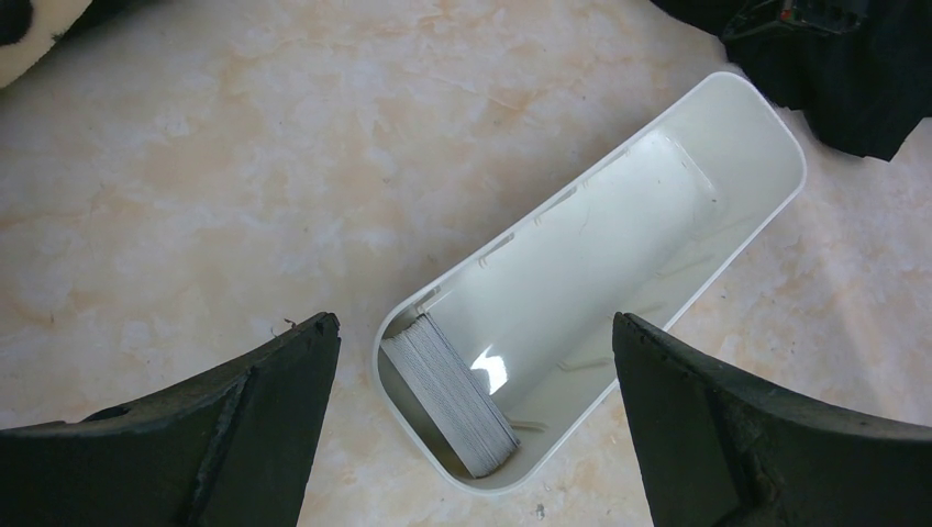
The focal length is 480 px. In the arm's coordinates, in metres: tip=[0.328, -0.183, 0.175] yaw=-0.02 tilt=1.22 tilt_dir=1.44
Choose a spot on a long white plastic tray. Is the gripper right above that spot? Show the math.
Long white plastic tray: at (625, 244)
Where the gripper would land: (418, 363)
Offset right in the picture ≈ 0.167 m
Offset up in the picture ≈ 0.103 m
Picture right, in the arm's axes = (cos(yaw), sin(yaw)) = (cos(-0.02), sin(-0.02)) = (1.000, -0.020)
Picture up, in the arm's axes = (-sin(yaw), cos(yaw)) = (0.020, 1.000)
Move = offset right · picture right + offset up · picture up = 0.167 · (1.000, -0.020) + 0.103 · (0.020, 1.000) = (0.169, 0.100) m
Target = tip + move = (0.328, -0.183) + (0.169, 0.100) = (0.497, -0.083) m
Length of the move = √(0.169² + 0.100²) = 0.196 m
Lined up (within 0.02 m)? 0.196 ≥ 0.02, so no
